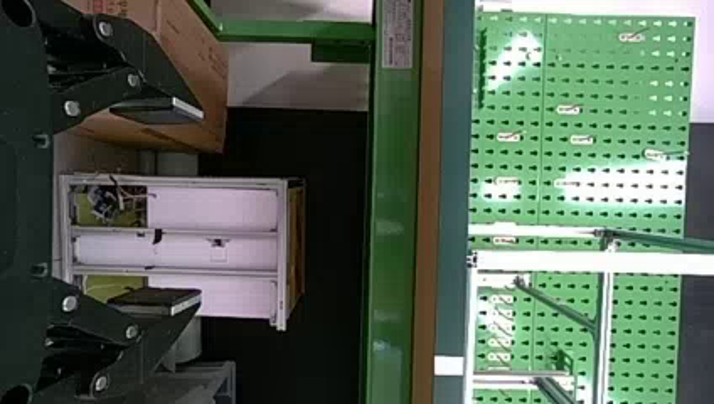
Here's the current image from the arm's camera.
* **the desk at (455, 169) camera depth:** 0.35 m
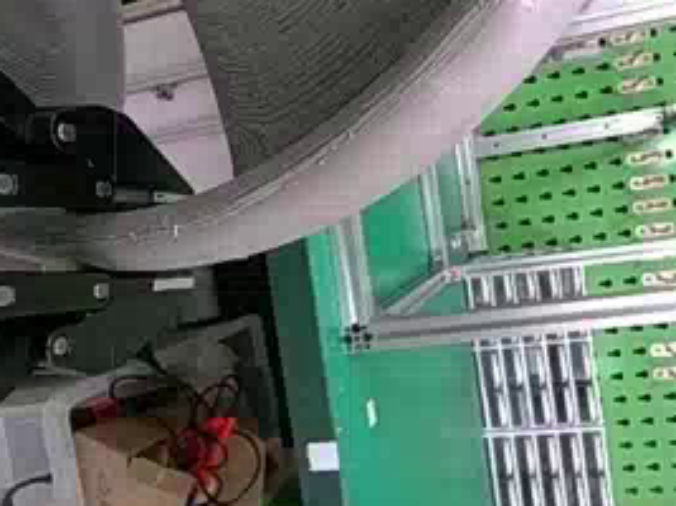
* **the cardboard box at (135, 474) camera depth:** 0.82 m
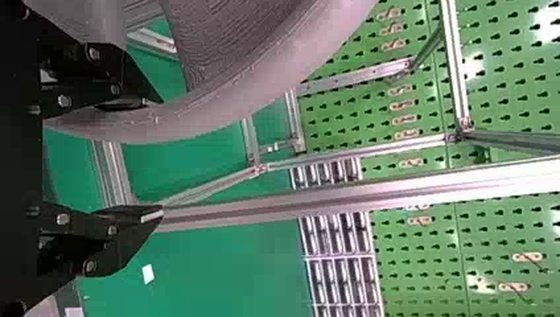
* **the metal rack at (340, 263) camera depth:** 0.91 m
